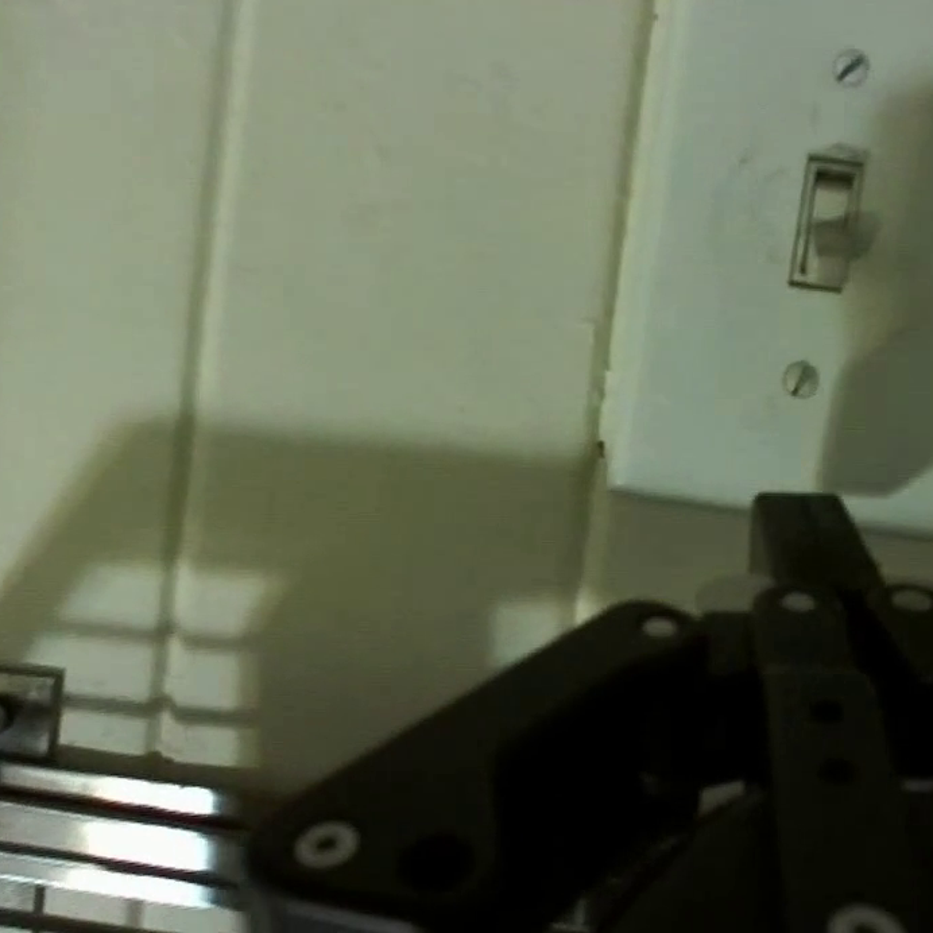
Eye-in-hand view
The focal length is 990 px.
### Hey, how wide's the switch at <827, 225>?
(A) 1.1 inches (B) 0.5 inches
(B)

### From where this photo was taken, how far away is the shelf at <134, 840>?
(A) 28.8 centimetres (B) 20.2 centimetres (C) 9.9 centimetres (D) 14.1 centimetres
(B)

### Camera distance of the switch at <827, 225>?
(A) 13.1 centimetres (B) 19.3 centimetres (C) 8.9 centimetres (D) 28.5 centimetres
(B)

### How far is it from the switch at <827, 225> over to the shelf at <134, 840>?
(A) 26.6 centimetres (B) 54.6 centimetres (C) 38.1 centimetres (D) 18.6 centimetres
(D)

